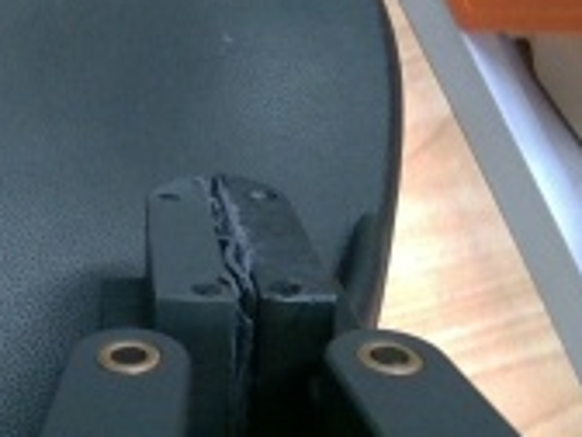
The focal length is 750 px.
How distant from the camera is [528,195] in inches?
6.93

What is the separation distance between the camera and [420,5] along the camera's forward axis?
0.625 ft

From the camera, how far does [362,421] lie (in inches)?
2.64

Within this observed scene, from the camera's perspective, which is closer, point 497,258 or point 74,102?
point 74,102

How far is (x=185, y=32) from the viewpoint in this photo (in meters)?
0.126

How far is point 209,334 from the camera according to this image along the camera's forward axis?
0.258 feet

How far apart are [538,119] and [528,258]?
3.1 centimetres

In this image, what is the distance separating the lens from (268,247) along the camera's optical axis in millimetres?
90

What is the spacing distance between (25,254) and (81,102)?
2.7cm

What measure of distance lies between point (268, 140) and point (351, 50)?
0.028 meters

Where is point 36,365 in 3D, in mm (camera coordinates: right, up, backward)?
(-33, -19, -94)

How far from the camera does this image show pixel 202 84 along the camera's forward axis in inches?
4.92

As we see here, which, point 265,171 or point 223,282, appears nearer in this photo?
point 223,282

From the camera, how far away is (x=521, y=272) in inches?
7.00

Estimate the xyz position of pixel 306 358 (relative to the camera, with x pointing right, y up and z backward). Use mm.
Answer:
(1, -15, -82)

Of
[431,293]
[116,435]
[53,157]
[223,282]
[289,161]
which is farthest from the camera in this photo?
[431,293]

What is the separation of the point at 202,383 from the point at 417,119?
11.7 cm

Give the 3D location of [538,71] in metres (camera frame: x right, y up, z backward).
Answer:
(0.054, 0.033, -0.183)

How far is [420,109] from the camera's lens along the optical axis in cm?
18.4

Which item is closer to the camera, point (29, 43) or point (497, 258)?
point (29, 43)

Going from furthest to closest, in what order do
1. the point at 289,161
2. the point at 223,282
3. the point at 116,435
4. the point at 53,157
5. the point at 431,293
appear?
the point at 431,293 → the point at 289,161 → the point at 53,157 → the point at 223,282 → the point at 116,435
